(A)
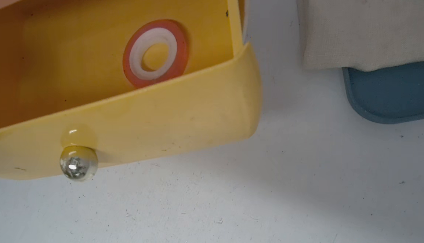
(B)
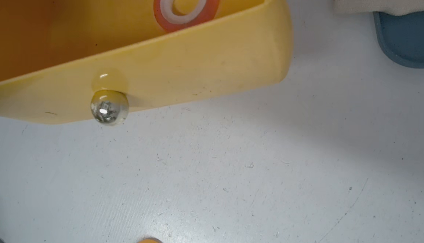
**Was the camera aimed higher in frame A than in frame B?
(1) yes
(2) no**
1

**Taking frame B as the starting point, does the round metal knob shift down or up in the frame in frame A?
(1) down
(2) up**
1

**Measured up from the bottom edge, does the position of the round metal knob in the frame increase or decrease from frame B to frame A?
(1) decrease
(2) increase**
1

